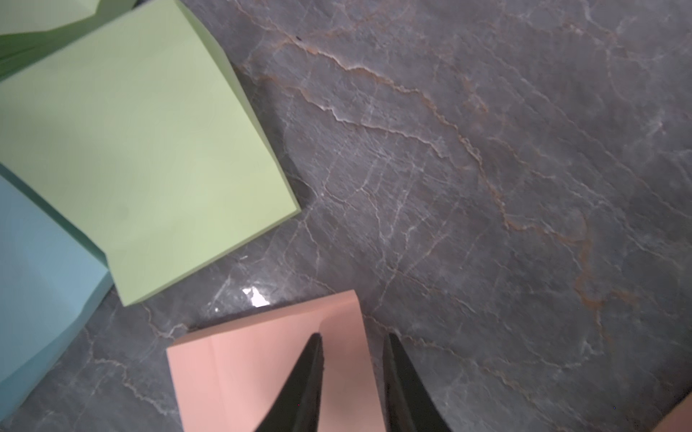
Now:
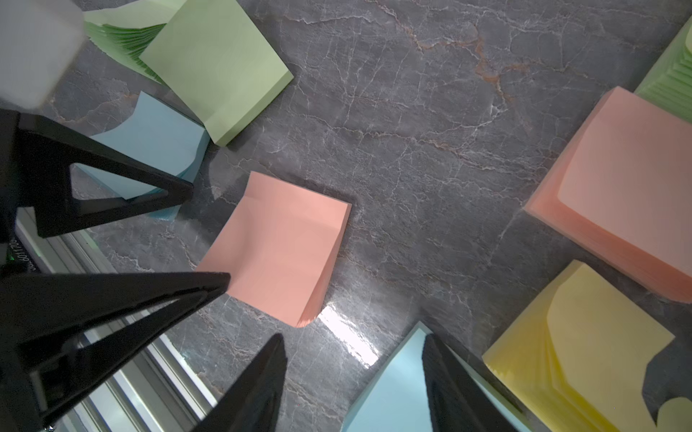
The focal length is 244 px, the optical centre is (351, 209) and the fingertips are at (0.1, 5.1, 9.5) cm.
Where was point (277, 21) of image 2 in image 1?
[284, 95]
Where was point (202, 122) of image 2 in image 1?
[99, 250]
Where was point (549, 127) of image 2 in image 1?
[646, 390]
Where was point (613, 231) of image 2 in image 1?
out of view
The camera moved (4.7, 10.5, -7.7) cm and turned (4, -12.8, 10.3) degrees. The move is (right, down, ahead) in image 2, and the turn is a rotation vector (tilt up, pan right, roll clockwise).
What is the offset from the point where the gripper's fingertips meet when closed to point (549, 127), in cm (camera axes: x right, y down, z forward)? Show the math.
Match in image 1: (646, 390)
Lens distortion: small
Without the rotation = (646, 390) rotated by (-4, 12.8, -10.3) degrees = (920, 417)
Disparity in x = 920 - 549 = 371 px
Pixels from centre = 920 - 351 = 569 px
Depth = (focal length × move right - pixels from centre × move ahead) / disparity = (244 × 4.7 - 569 × (-7.7)) / 371 = (1146.8 - (-4381.3)) / 371 = 5528.1 / 371 = 14.9 cm
Right of the camera ≈ 12.1 cm
Down from the camera ≈ -4.7 cm
Offset = (right, down, depth) - fingertips = (12.1, -4.7, 14.9) - (0.1, 5.1, 9.5) = (12.0, -9.8, 5.4) cm
Between the fingers? no
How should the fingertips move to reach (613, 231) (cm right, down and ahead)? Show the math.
Match in image 1: out of view, so can't triangulate
Depth ≈ 11.7 cm
Right of the camera = (x - centre x) × depth / focal length = (613 - 351) × 11.7 / 244 = 12.6 cm
Down from the camera = (y - centre y) × depth / focal length = (231 - 209) × 11.7 / 244 = 1.1 cm
Offset = (right, down, depth) - fingertips = (12.6, 1.1, 11.7) - (0.1, 5.1, 9.5) = (12.5, -4.0, 2.2) cm
Between the fingers? no
